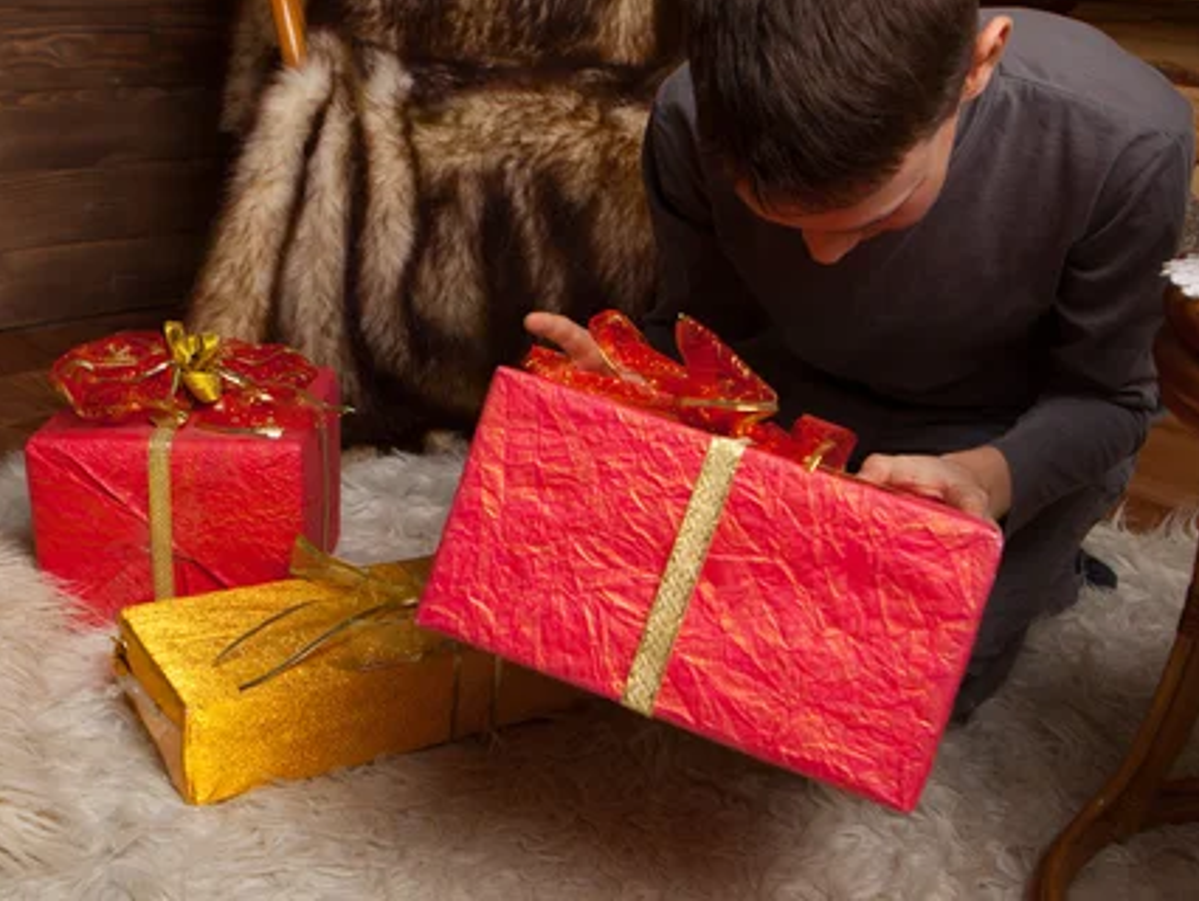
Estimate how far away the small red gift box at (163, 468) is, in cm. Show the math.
Edges: (25, 468), (340, 468)
Actual span ≈ 28.5 cm
Span in the image = 340 - 25 = 315 px
Focal length ≈ 1350 px
Distance from the camera = focal length × actual span / span in the image = 1350 × 28.5 / 315 = 122.1 cm
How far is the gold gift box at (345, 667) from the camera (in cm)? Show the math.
Edges: (179, 793), (578, 693)
Actual span ≈ 32.3 cm
Span in the image = √((578 - 179)² + (793 - 693)²) = 411 px
Distance from the camera = focal length × actual span / span in the image = 1350 × 32.3 / 411 = 106.1 cm
